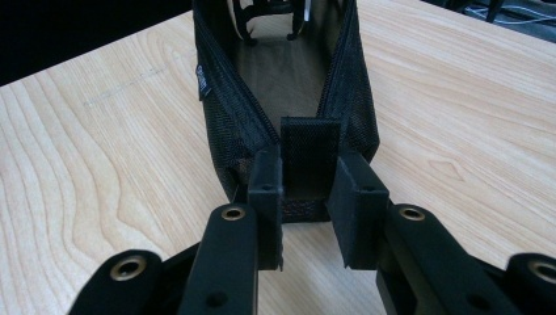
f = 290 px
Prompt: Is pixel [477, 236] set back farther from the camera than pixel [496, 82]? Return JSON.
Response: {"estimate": false}

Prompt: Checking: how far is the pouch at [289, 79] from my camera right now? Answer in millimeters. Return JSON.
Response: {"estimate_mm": 220}

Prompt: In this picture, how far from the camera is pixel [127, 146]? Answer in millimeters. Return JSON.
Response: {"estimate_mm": 199}

